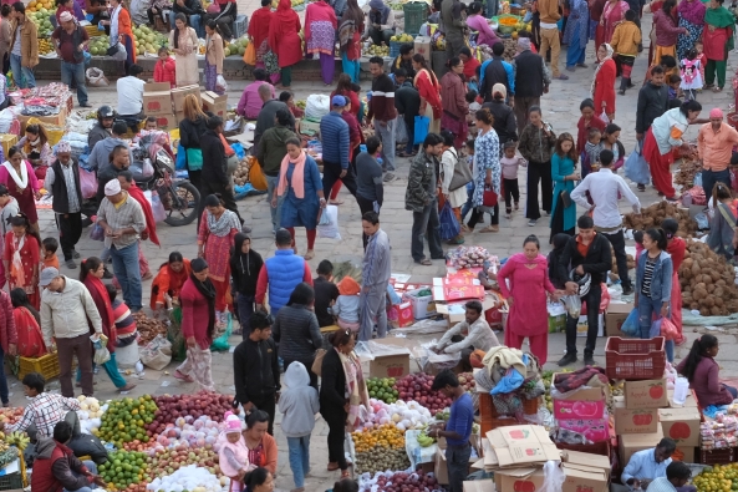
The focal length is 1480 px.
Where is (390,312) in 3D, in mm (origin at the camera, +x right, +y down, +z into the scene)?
(195, 605, 13615)

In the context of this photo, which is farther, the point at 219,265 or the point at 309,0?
the point at 309,0

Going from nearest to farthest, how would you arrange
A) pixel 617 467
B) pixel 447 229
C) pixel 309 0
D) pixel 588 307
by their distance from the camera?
pixel 617 467 < pixel 588 307 < pixel 447 229 < pixel 309 0

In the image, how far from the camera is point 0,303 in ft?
40.7

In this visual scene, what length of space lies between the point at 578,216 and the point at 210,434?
18.6 feet

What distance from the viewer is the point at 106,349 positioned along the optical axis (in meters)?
12.6

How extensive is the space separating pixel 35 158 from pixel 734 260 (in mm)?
7743

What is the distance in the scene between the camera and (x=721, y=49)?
60.8 ft

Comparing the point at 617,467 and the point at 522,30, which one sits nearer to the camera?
the point at 617,467

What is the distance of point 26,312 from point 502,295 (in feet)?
13.5

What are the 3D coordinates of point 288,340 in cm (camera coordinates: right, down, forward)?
(-63, 73, 1158)

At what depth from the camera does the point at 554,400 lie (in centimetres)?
1065

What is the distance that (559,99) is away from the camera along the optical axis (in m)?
19.2

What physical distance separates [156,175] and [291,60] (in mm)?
3923

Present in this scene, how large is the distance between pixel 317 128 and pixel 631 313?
608 cm

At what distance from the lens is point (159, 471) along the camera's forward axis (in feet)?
37.3

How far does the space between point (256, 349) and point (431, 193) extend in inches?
143

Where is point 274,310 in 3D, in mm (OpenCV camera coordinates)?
(-791, 541, 12461)

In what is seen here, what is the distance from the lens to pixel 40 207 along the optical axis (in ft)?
55.2

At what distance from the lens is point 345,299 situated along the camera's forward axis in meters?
13.0

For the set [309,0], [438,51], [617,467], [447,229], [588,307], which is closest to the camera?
[617,467]

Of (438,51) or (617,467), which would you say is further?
(438,51)

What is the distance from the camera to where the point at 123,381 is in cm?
1291
